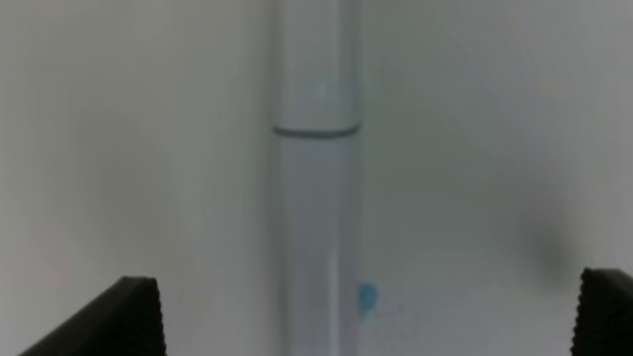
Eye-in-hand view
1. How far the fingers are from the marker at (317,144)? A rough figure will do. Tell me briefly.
Distance from the fingertips to the marker at (317,144): 3 cm.
